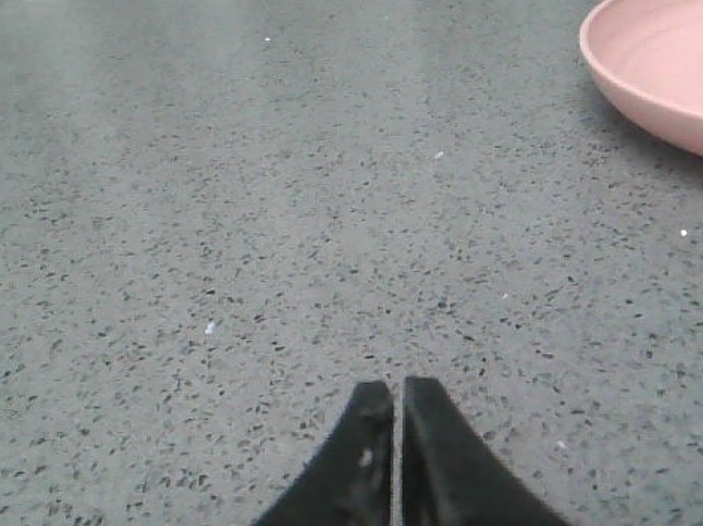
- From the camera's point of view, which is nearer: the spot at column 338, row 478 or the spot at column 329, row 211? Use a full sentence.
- Of the two, the spot at column 338, row 478 and the spot at column 329, row 211, the one nearest the camera is the spot at column 338, row 478.
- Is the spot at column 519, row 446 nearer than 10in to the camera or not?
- yes
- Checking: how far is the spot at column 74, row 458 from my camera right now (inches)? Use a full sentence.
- The depth of the spot at column 74, row 458 is 7.5in.
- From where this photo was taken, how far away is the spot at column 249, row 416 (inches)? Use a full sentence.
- The z-distance from the camera to the spot at column 249, row 416 is 7.5in.
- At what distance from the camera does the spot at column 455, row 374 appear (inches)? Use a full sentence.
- The z-distance from the camera to the spot at column 455, row 374 is 7.5in.
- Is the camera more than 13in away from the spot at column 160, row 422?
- no
